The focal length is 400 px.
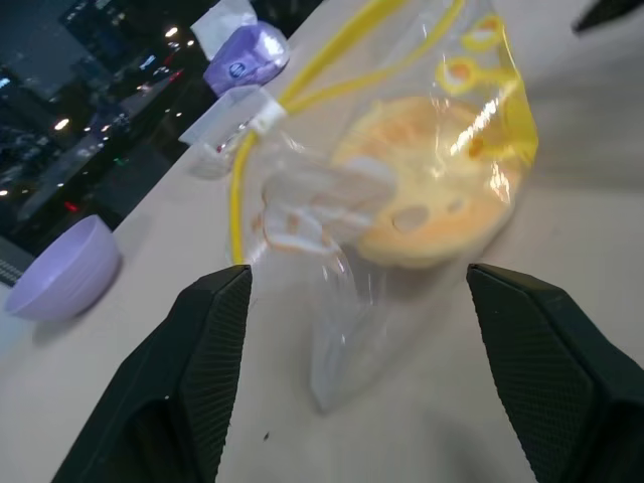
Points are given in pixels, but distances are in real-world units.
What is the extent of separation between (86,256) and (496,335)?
0.416m

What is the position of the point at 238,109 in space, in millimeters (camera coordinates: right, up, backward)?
(-120, 199, -579)

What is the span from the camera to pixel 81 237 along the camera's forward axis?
45.1cm

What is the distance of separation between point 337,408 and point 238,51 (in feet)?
1.838

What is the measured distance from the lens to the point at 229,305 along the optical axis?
0.275 ft

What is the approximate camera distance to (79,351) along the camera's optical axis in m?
0.370

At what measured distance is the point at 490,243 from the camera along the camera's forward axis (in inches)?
7.72

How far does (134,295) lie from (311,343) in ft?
0.804

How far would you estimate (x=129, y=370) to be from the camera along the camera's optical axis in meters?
0.062

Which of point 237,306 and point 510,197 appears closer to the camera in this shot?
point 237,306

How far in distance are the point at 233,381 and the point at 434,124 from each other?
0.144m

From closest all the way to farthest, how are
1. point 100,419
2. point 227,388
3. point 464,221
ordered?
point 100,419 → point 227,388 → point 464,221

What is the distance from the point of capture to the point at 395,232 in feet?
0.562

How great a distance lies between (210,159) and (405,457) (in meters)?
0.428

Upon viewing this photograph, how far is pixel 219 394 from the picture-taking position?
0.073 m

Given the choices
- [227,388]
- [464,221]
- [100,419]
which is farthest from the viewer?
[464,221]

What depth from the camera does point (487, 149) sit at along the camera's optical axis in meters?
0.177

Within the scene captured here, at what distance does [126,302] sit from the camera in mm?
382

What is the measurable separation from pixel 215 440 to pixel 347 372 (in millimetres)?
127

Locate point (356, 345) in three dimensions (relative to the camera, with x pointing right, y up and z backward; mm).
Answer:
(17, -50, -198)

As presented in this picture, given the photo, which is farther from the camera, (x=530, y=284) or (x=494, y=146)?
(x=494, y=146)

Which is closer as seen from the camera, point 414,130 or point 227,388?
point 227,388

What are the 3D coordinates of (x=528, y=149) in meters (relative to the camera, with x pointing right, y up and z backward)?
(0.093, 0.043, -0.177)
